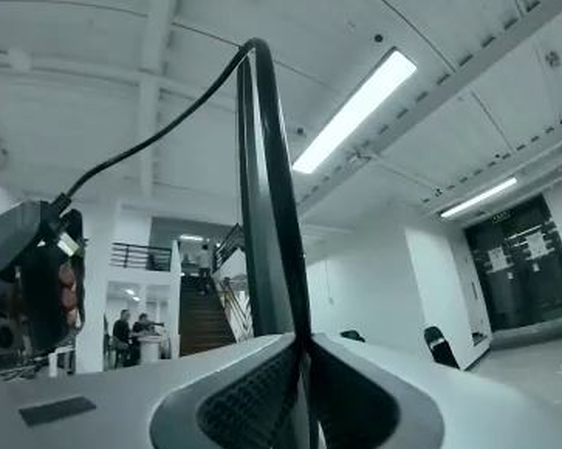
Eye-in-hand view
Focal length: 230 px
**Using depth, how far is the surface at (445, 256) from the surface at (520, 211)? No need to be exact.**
7 feet.

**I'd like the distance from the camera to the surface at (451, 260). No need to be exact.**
11 feet.

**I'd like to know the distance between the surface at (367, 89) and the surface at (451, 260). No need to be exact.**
12 feet.

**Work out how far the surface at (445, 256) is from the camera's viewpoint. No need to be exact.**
11 feet.

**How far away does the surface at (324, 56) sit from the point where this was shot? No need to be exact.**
4 feet.

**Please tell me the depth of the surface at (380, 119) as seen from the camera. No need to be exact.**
6 feet.

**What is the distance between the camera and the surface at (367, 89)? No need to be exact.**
4 feet.

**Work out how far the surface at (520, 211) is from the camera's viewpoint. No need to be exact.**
11 feet.

